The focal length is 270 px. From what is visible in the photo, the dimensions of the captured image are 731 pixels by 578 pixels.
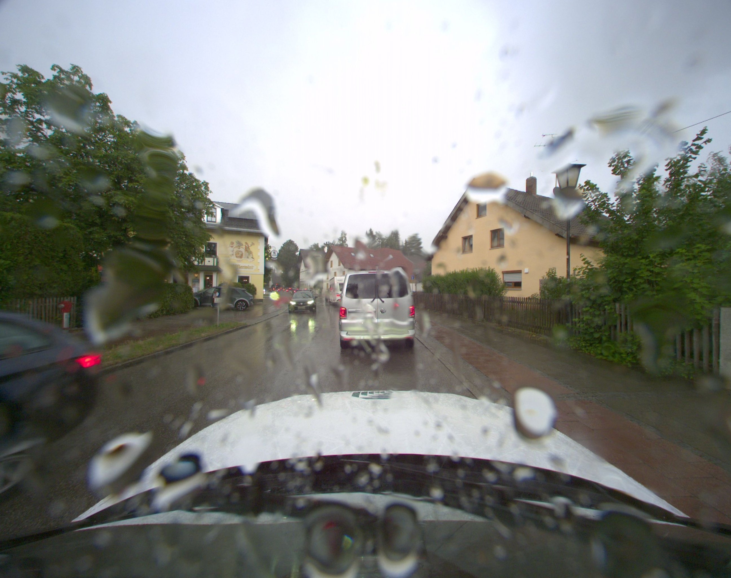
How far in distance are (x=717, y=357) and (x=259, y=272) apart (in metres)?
27.8

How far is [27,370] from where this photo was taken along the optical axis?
2.16m

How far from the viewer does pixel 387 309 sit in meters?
6.35

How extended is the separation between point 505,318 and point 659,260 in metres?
4.90

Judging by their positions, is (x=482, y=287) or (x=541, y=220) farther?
(x=541, y=220)

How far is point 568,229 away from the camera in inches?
252

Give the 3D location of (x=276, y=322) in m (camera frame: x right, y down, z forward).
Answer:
(-4.47, 1.64, 12.98)

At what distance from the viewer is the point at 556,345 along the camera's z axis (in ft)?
21.1

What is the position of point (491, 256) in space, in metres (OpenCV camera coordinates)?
(7.76, -1.96, 17.63)

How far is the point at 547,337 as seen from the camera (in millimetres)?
7106

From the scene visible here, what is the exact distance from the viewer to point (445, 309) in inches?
566

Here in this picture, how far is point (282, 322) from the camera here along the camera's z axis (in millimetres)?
13123

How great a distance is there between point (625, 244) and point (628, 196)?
90 cm

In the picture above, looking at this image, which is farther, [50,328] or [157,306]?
[157,306]

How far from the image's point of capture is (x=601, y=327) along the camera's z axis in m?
5.49

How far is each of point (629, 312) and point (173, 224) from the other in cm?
1602

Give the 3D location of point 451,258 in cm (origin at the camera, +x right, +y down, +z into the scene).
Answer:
(624, -221, 2098)

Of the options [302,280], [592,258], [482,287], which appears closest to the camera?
[592,258]

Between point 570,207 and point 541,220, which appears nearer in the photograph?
point 570,207

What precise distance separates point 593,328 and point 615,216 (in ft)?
7.65

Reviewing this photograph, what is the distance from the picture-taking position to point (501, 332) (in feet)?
27.7

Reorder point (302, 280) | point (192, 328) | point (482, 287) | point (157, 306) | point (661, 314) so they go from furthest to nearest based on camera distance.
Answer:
point (302, 280) → point (157, 306) → point (482, 287) → point (192, 328) → point (661, 314)

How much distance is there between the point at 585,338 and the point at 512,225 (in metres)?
12.0
